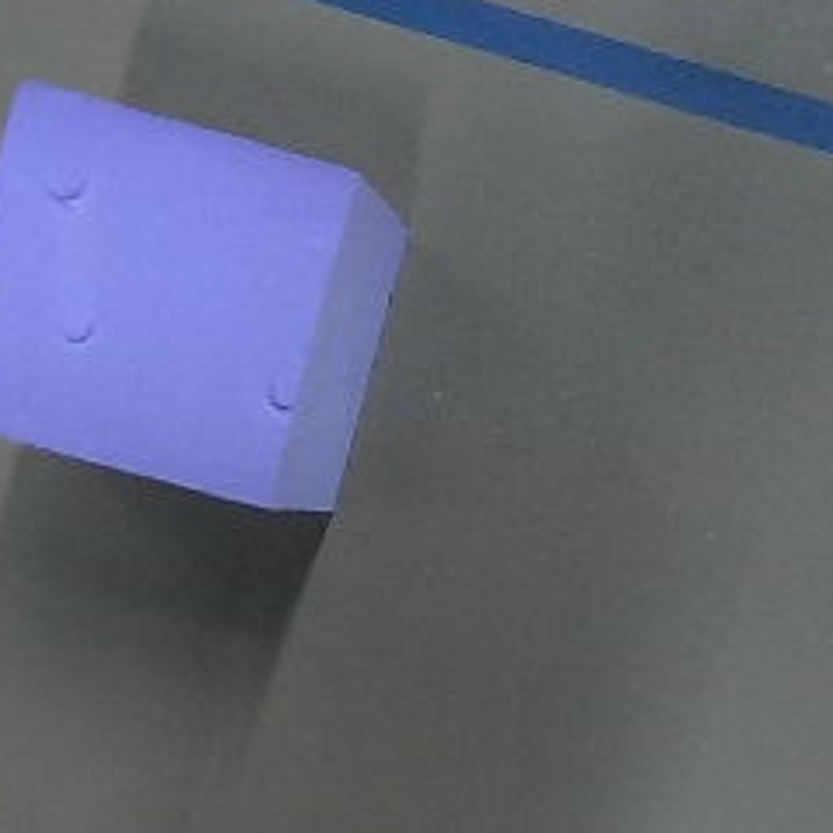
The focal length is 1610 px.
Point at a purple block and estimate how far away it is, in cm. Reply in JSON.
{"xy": [176, 285], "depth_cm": 27.5}
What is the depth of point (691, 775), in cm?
33.2
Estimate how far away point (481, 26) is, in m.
0.336
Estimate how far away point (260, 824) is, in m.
0.333
